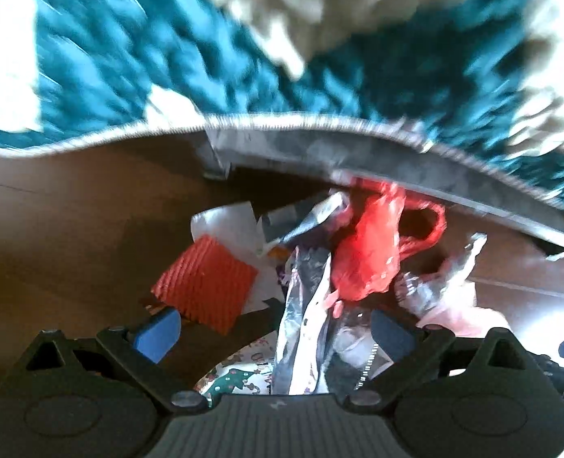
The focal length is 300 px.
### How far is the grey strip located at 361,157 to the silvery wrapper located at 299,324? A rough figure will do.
Somewhere around 6 in.

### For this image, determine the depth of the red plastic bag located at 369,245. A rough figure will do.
That's 12 in.

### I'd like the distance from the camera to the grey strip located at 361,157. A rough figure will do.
About 10 in.

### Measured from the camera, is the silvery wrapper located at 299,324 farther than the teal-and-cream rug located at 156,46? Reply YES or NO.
YES

